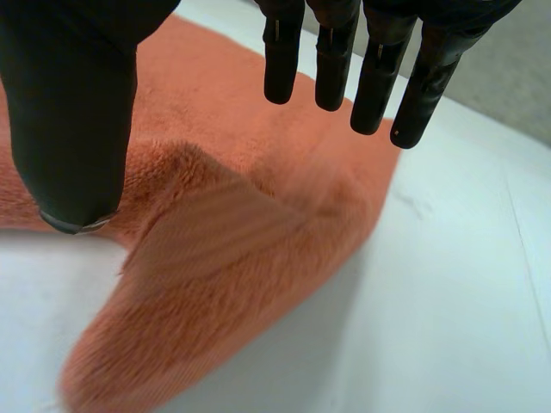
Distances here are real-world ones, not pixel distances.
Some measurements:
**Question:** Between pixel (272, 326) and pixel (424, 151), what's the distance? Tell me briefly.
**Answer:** The distance is about 28.8 cm.

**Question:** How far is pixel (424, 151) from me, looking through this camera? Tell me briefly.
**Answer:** Around 37.2 cm.

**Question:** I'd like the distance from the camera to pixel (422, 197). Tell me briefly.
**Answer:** Around 29.9 cm.

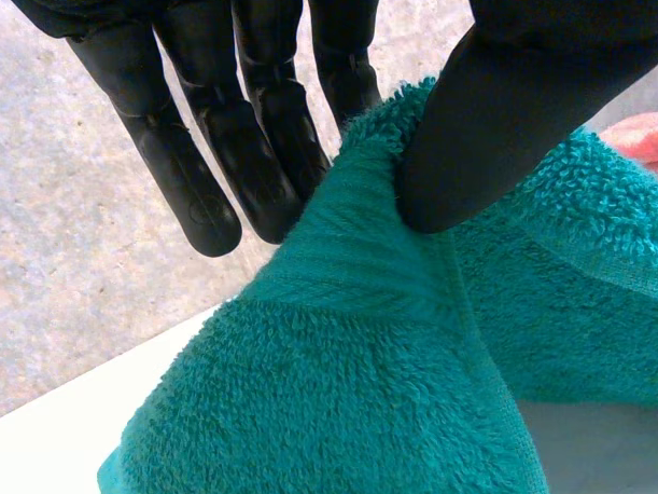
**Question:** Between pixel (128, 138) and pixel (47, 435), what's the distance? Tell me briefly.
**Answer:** The distance is about 38.5 cm.

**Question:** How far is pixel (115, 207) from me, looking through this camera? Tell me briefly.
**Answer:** Around 59.0 cm.

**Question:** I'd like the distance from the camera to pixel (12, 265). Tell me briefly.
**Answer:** Around 54.1 cm.

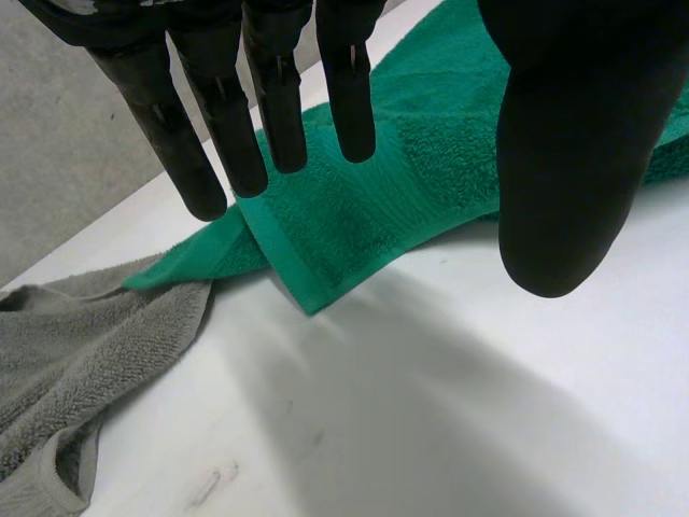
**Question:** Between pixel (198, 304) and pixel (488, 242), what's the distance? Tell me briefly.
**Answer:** The distance is about 17.3 cm.

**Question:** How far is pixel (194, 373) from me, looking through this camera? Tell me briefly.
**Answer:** Around 23.3 cm.

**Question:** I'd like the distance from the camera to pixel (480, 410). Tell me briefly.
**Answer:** Around 14.8 cm.

